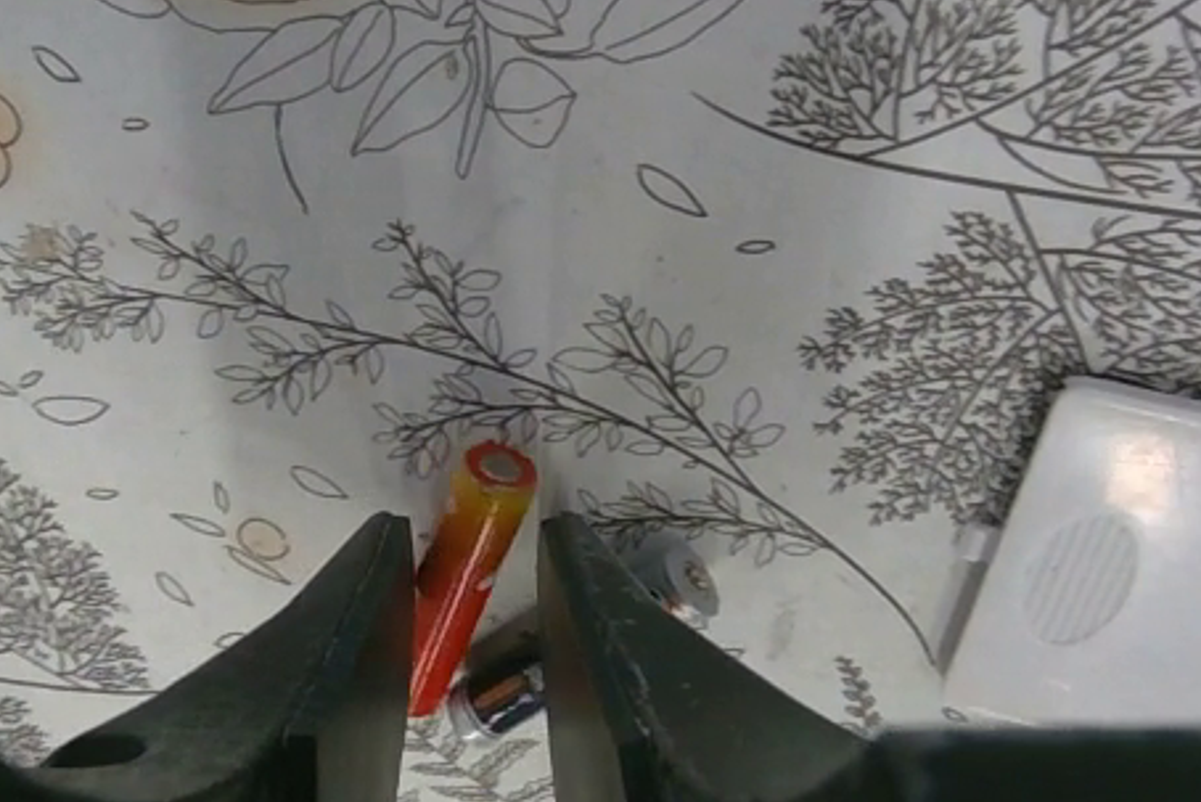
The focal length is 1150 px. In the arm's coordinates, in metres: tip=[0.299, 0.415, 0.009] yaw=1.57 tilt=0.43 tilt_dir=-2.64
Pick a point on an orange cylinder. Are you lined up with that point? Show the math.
Orange cylinder: pixel (490, 490)
Where the gripper would land: (475, 539)
Gap right in the image ≈ 0.002 m
Gap up in the image ≈ 0.007 m
Image right, in the arm's axes = (cos(yaw), sin(yaw)) = (cos(1.57), sin(1.57)) = (0.001, 1.000)
Image up, in the arm's axes = (-sin(yaw), cos(yaw)) = (-1.000, 0.001)
Move = gap right · image right + gap up · image up = 0.002 · (0.001, 1.000) + 0.007 · (-1.000, 0.001) = (-0.007, 0.002) m
New position = tip + move = (0.299, 0.415) + (-0.007, 0.002) = (0.292, 0.417) m
Length of the move = √((-0.007)² + 0.002²) = 0.007 m
Lined up (within 0.02 m)? 0.007 < 0.02, so yes
